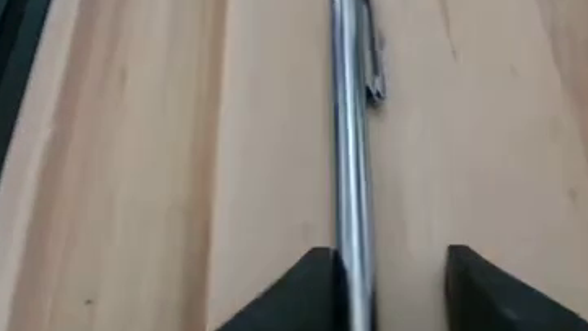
1. In which direction and by how much should the end effector translate sideways to align with the slim chrome rod at (x=351, y=144)?
0.9 centimetres to the left, more or less.
2. I'd like to know the vertical offset, gripper frame, from my fingers' line to the slim chrome rod at (x=351, y=144).
Estimate: 2.6 centimetres up.
